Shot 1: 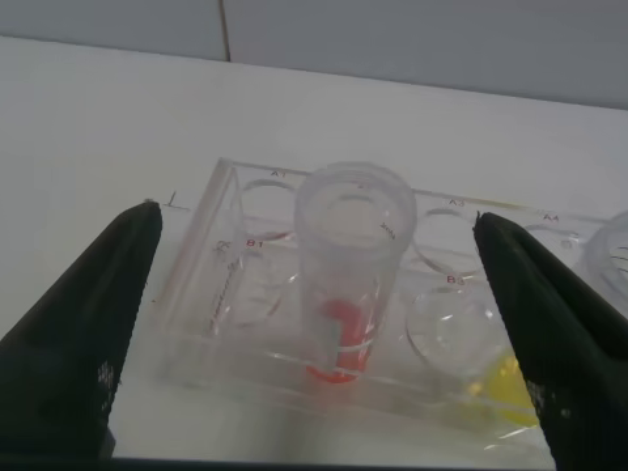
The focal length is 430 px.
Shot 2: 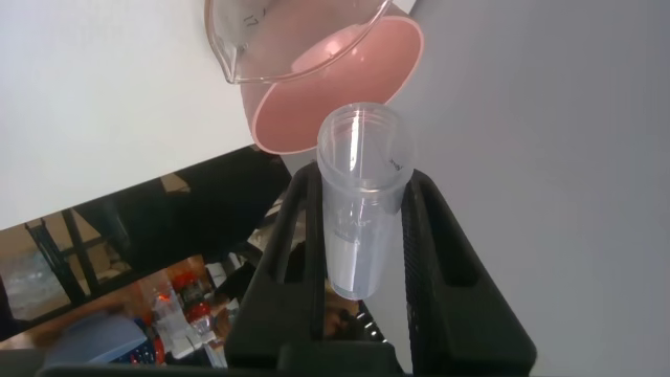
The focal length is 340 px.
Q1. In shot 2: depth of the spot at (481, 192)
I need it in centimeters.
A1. It's about 36.3 cm away.

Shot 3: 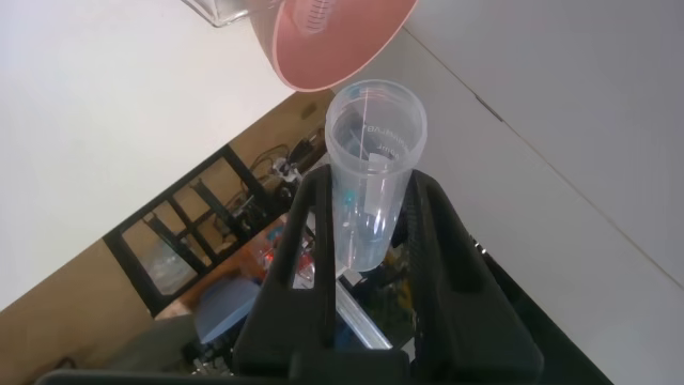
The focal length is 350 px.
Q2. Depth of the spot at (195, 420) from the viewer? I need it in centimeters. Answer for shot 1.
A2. 19.0 cm or so.

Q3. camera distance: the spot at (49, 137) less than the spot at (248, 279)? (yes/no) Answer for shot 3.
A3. yes

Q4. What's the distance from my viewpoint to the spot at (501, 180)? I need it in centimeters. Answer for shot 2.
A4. Close to 33.6 cm.

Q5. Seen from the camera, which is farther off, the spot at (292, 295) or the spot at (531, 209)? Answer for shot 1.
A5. I'd go with the spot at (531, 209).

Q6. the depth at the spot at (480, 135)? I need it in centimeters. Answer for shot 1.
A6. 30.8 cm or so.

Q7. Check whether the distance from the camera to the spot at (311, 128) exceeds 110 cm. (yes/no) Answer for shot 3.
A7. yes

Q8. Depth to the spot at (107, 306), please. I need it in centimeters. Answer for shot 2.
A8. Close to 81.0 cm.

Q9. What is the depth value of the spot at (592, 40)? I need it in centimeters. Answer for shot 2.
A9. Looks like 23.1 cm.

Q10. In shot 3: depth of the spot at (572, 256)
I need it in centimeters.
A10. Roughly 47.5 cm from the viewpoint.

